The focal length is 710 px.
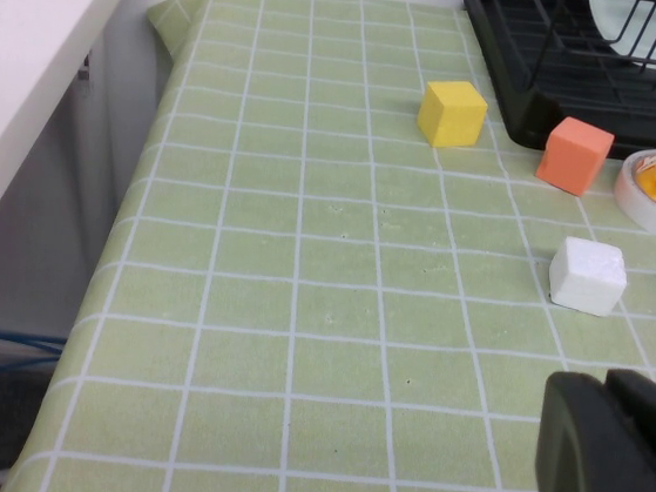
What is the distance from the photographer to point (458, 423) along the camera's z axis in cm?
35.6

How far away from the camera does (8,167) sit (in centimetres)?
44.1

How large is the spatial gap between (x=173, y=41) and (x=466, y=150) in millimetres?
393

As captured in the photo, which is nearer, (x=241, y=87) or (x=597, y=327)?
(x=597, y=327)

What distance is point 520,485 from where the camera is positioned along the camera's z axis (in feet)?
1.099

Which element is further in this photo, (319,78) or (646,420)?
(319,78)

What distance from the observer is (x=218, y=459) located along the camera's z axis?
324mm

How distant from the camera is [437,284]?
0.431 m

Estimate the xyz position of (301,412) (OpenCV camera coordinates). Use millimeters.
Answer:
(-13, 82, 348)

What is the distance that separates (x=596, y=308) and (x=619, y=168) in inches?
7.31

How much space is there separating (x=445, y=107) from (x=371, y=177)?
8.2 centimetres

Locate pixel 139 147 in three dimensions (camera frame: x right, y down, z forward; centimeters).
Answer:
(-24.6, -12.9, 92.5)

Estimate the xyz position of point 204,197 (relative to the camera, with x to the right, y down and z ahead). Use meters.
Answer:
(-0.082, -0.032, 0.470)

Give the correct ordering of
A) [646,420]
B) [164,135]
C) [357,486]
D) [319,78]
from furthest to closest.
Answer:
[319,78] → [164,135] → [357,486] → [646,420]

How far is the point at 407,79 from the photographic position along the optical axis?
0.641 meters

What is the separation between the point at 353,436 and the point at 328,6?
53.2cm

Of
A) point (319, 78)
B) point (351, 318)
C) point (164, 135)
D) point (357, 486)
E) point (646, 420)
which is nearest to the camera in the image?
point (646, 420)

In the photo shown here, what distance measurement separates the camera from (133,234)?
0.434m

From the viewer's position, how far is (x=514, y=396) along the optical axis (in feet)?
1.228

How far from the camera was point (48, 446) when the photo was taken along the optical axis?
12.57 inches

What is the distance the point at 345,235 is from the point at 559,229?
152 millimetres

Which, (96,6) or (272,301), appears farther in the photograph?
(96,6)

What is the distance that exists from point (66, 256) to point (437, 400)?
2.692ft
